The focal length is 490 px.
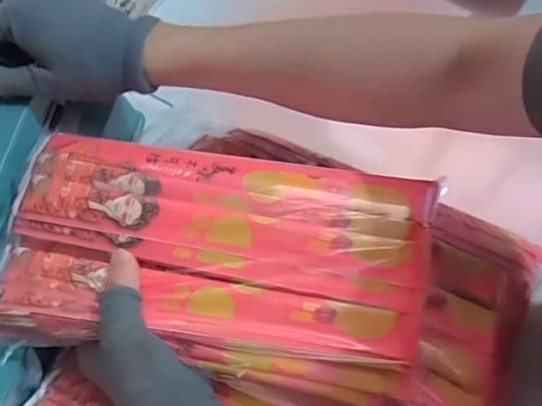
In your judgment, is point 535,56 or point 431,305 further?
point 431,305

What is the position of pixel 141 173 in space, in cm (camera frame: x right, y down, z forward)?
(-8.6, -1.9, 33.3)

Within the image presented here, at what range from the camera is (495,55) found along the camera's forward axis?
0.28 m

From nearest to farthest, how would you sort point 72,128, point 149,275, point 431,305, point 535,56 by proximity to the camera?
point 535,56 < point 149,275 < point 431,305 < point 72,128

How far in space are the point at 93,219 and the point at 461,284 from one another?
10.25 inches

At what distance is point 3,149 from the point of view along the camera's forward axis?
344 millimetres

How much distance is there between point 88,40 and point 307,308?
8.95 inches

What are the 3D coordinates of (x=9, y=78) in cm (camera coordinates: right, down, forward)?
(-17.3, -8.3, 33.5)

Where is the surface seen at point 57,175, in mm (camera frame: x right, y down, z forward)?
(-142, -18, 333)

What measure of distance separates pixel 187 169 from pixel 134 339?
115 mm

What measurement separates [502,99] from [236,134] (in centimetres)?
21.6

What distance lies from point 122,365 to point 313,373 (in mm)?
118

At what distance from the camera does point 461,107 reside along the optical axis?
0.31 meters

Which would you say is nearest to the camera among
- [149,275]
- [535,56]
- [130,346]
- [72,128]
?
[535,56]

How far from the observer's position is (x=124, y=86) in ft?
1.13

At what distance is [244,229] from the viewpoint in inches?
12.54

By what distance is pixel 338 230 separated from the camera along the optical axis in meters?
0.32

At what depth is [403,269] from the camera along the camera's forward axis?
1.026ft

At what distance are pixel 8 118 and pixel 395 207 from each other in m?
0.27

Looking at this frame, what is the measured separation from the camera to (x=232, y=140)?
421 mm

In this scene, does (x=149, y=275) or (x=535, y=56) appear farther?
(x=149, y=275)

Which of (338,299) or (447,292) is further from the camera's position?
(447,292)

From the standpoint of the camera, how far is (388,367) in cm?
30.9
